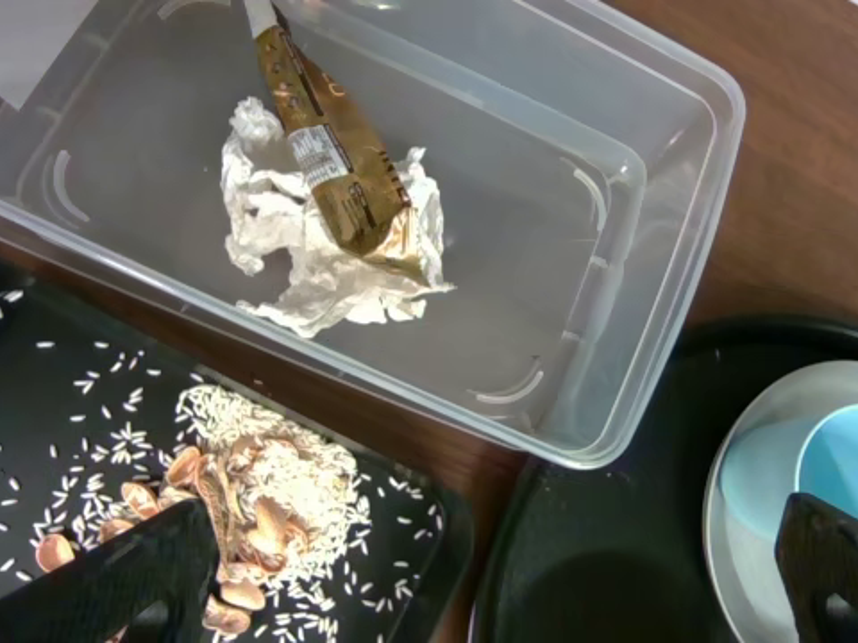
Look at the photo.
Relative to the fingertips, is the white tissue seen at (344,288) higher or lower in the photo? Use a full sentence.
The white tissue seen at (344,288) is higher in the photo.
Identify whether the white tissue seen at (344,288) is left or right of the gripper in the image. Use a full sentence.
The white tissue seen at (344,288) is positioned to the gripper's left.
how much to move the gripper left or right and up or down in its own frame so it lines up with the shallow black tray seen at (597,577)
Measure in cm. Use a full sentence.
In the gripper's own frame, pointing the fingers straight at the shallow black tray seen at (597,577) calls for a shift of 5.1 cm right and 18.5 cm down.
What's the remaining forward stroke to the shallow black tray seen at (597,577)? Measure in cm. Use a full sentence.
In the pointing direction, the distance still to close between the jaws and the shallow black tray seen at (597,577) is 14.6 cm.
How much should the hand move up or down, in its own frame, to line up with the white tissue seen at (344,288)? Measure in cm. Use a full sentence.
In the gripper's own frame, the vertical correction needed to align with the white tissue seen at (344,288) is 3.0 cm down.
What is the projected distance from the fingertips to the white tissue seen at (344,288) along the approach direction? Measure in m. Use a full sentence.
Along where the gripper points, the separation between its tips and the white tissue seen at (344,288) is 0.172 m.
